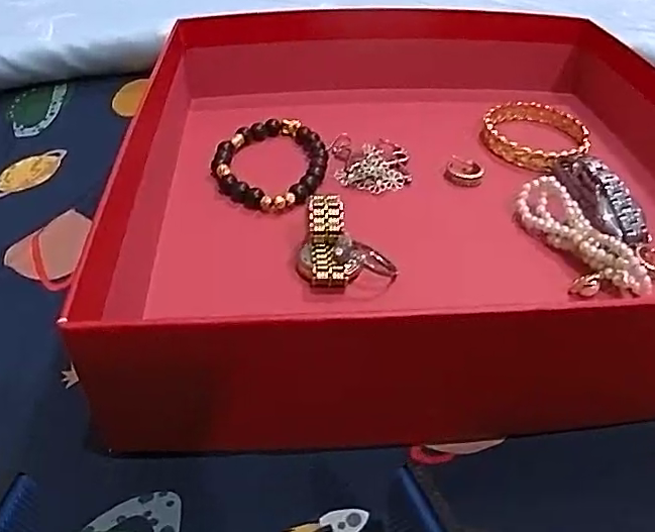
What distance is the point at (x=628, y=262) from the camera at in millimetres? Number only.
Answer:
202
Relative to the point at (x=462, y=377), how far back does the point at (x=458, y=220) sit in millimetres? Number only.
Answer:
104
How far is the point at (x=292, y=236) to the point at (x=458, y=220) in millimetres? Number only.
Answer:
68
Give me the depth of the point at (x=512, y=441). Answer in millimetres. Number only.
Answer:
161
